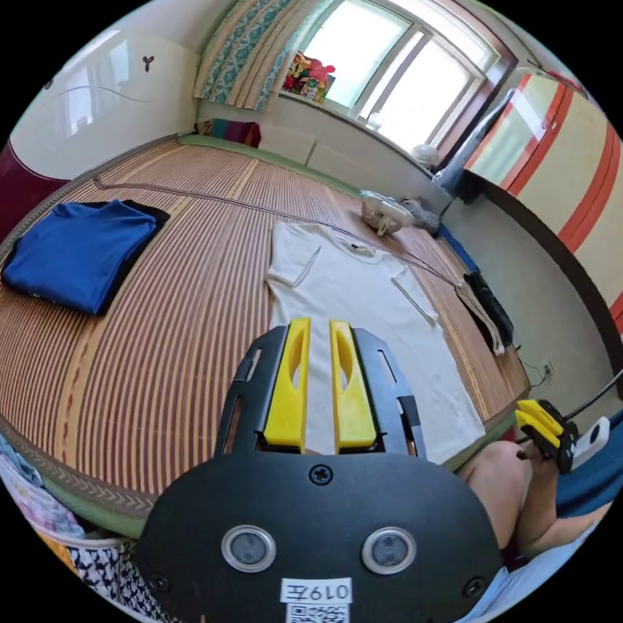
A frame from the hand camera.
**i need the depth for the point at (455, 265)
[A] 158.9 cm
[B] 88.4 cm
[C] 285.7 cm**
A

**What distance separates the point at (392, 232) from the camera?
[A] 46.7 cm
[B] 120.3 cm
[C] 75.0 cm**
B

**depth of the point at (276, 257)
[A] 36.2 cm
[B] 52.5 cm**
B

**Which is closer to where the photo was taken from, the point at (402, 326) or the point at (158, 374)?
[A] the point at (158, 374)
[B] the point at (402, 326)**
A

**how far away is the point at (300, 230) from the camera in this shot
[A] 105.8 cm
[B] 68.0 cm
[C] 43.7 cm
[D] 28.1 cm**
B

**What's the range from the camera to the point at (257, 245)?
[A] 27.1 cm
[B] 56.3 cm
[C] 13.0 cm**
B

